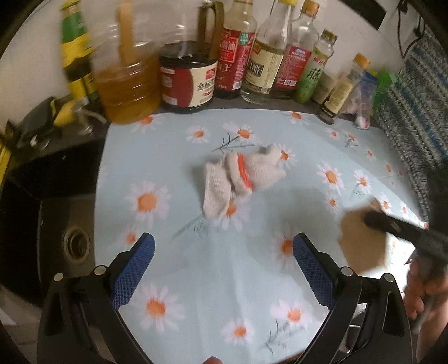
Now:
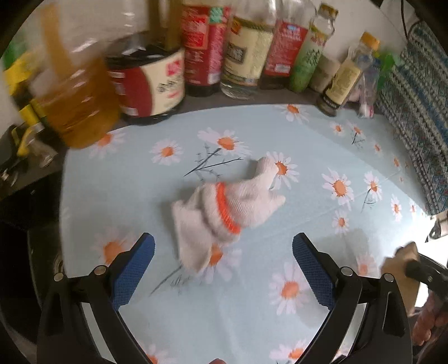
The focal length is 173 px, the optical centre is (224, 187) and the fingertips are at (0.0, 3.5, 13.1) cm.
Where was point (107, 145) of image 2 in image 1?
[148, 124]
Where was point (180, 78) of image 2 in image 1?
[213, 82]
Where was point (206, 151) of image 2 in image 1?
[228, 137]
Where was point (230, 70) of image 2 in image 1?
[250, 81]
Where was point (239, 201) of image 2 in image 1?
[253, 164]
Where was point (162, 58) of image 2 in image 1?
[204, 64]
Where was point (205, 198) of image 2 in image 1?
[230, 160]
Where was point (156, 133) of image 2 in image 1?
[189, 120]
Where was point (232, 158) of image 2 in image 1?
[247, 144]
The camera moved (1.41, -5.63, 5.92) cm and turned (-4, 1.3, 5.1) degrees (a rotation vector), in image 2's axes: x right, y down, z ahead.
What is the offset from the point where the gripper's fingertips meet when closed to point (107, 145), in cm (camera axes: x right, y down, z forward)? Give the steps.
Same point in image 1: (148, 124)
Lens distortion: too large to triangulate
Depth by eye ≈ 19.3 cm
Right of the camera ≈ -16.1 cm
Down from the camera ≈ -5.7 cm
Offset = (right, down, depth) - fingertips = (-16.1, -5.7, 19.3) - (0.0, 3.5, 13.1) = (-16.1, -9.2, 6.2) cm
If I closed now, would that point be between the fingertips? no
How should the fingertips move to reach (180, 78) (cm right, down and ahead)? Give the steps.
Same point in image 1: (213, 82)
Lens distortion: too large to triangulate
Depth by eye ≈ 18.3 cm
Right of the camera ≈ -5.6 cm
Down from the camera ≈ -13.8 cm
Offset = (right, down, depth) - fingertips = (-5.6, -13.8, 18.3) - (0.0, 3.5, 13.1) = (-5.6, -17.3, 5.2) cm
If I closed now, would that point be between the fingertips? no
